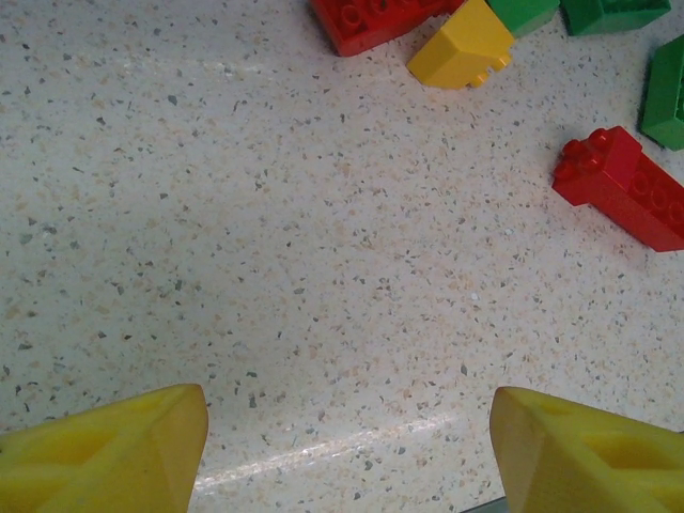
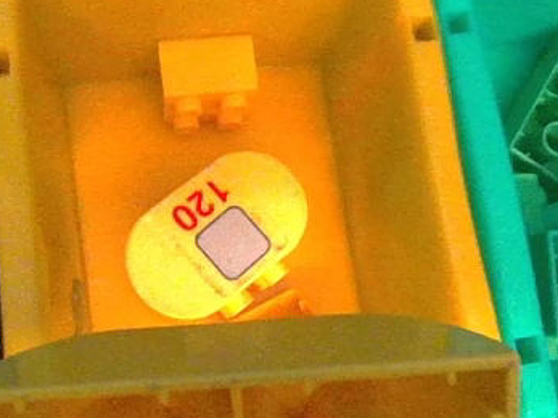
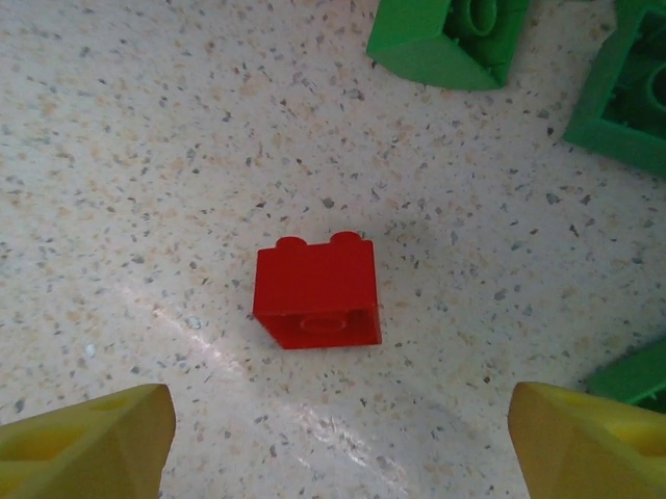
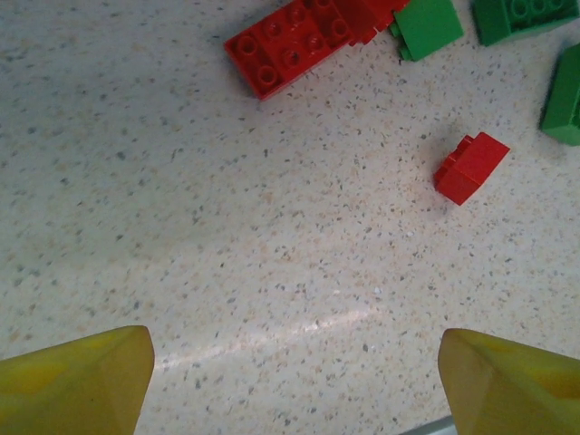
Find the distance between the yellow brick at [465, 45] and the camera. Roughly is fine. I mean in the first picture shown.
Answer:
18 cm
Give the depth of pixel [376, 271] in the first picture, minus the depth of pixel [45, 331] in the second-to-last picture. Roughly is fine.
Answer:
4 cm
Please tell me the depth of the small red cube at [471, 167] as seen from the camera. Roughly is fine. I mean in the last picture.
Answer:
20 cm
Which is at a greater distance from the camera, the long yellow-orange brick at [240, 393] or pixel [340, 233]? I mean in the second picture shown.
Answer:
pixel [340, 233]
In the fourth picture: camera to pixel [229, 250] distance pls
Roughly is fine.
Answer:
19 cm
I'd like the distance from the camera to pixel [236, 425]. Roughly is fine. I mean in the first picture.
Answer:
16 cm
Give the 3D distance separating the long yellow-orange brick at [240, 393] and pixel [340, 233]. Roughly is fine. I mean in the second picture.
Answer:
17 cm
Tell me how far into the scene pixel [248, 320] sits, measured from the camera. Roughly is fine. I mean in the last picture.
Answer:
19 cm
